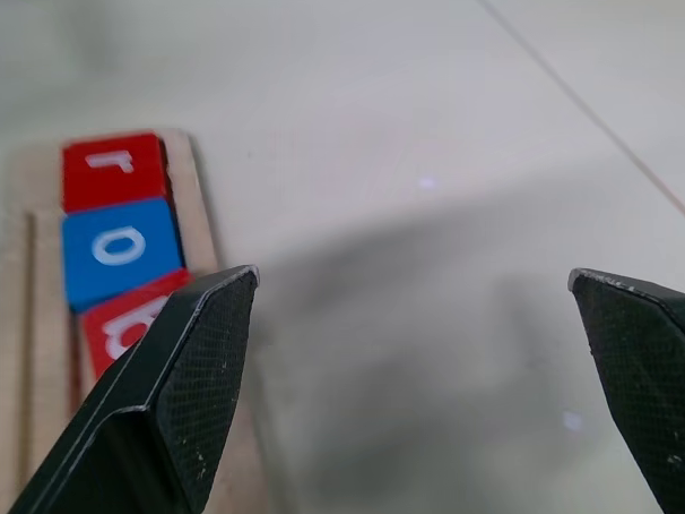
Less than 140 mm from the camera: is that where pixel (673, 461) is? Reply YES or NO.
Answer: YES
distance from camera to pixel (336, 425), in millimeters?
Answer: 122 mm
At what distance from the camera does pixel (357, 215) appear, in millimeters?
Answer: 163 mm
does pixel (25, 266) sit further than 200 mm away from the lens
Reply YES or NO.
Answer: NO
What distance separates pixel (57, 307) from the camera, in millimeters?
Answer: 126 mm
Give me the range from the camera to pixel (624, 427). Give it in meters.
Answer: 0.083 m
